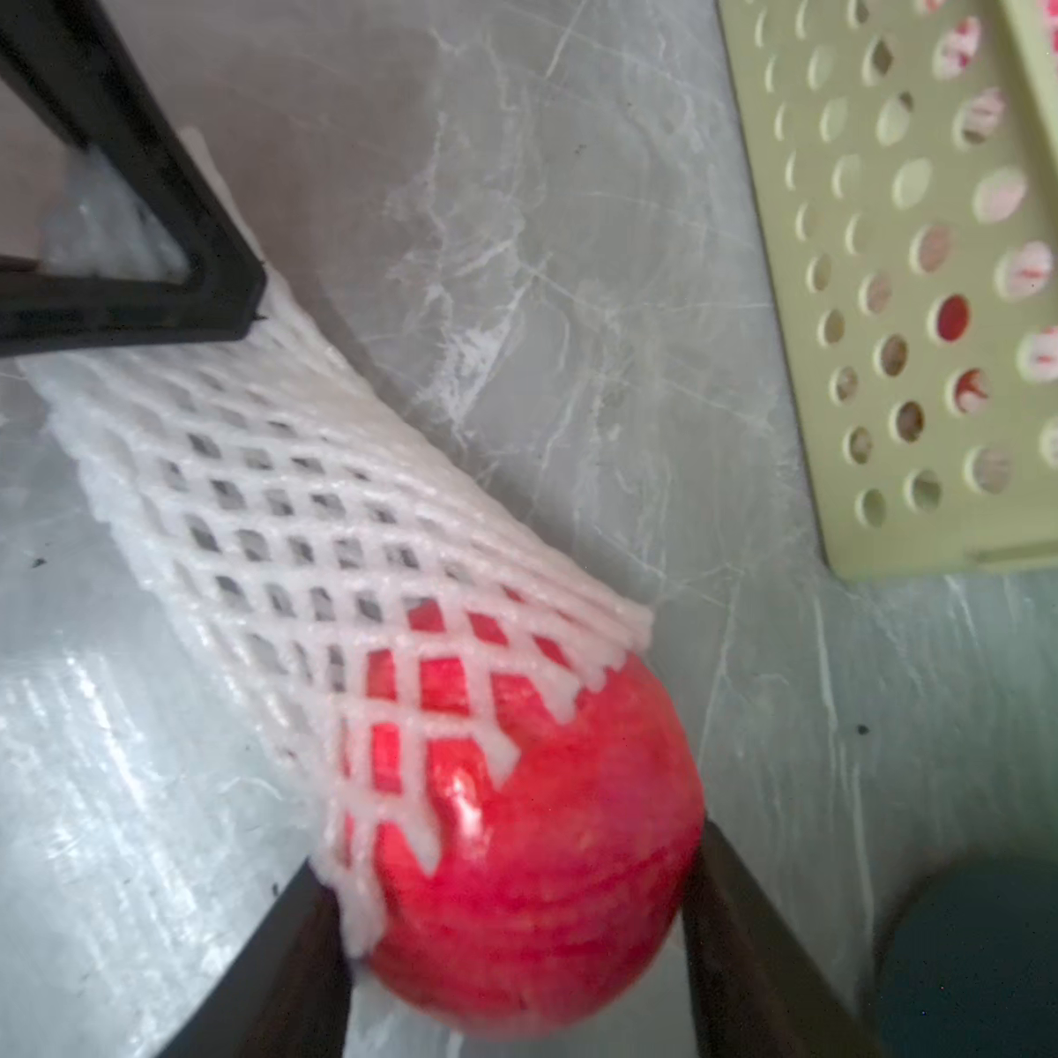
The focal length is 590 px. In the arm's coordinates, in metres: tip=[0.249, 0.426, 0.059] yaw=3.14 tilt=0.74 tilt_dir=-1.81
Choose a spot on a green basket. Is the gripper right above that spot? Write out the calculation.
Green basket: pixel (944, 490)
Going straight down, the gripper lands at: (487, 800)
Offset right in the picture: about 0.088 m
Offset up in the picture: about 0.061 m
Picture right, in the arm's axes = (cos(yaw), sin(yaw)) = (cos(3.14), sin(3.14)) = (-1.000, 0.002)
Picture up, in the arm's axes = (-sin(yaw), cos(yaw)) = (-0.002, -1.000)
Move = offset right * picture right + offset up * picture up = 0.088 * (-1.000, 0.002) + 0.061 * (-0.002, -1.000) = (-0.088, -0.061) m
New position = tip + move = (0.249, 0.426) + (-0.088, -0.061) = (0.161, 0.365) m
Distance to move = sqrt((-0.088)^2 + (-0.061)^2) = 0.107 m
Lined up (within 0.02 m)? 0.107 >= 0.02, so no
